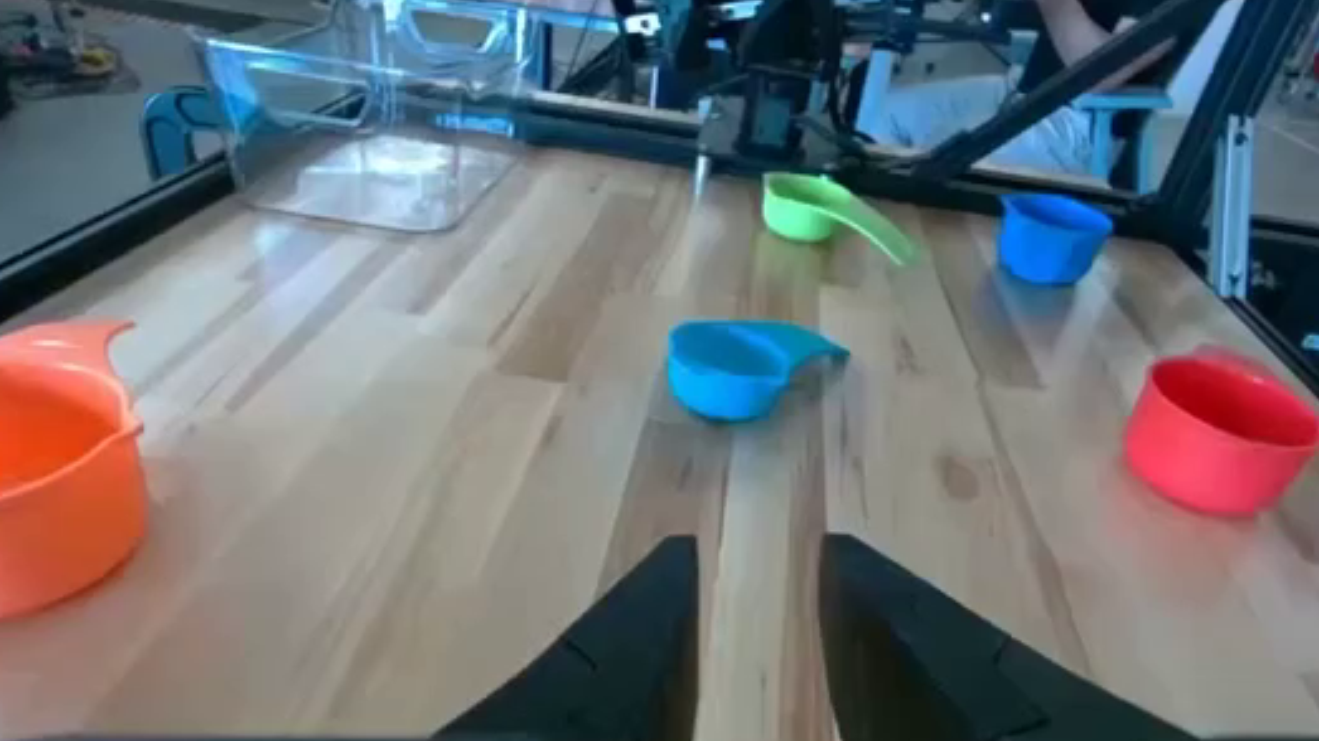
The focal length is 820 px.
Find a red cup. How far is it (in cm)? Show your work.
Location: (1234, 459)
Edge pixels: (1147, 374), (1283, 491)
Span in pixels = sqrt((1283 - 1147)^2 + (491 - 374)^2) = 179 px
Physical span: about 7.9 cm
Distance = focal length * physical span / span in pixels = 820 * 7.9 / 179 = 36.2 cm
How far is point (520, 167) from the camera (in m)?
0.672
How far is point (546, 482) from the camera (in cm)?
35.3
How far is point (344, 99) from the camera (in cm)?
49.9
